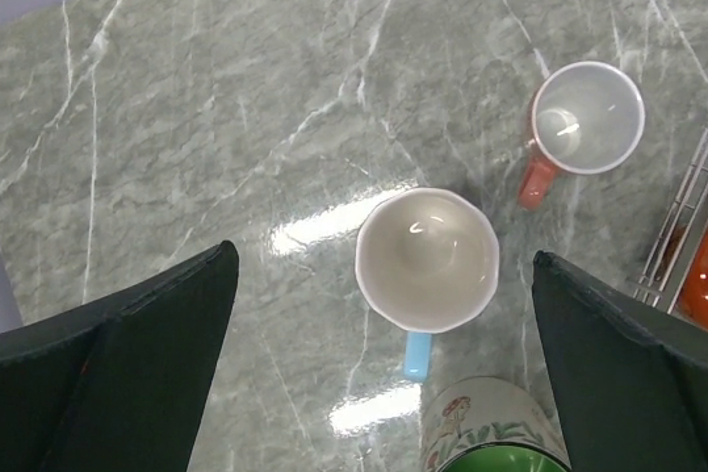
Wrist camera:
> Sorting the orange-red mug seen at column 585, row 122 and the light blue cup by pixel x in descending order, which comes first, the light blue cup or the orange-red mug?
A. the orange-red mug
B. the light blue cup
A. the orange-red mug
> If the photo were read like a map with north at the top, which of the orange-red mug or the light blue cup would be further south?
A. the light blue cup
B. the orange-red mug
A. the light blue cup
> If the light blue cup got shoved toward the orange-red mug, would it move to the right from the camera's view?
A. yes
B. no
A. yes
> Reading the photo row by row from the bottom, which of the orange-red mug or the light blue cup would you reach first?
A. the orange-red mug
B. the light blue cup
B. the light blue cup
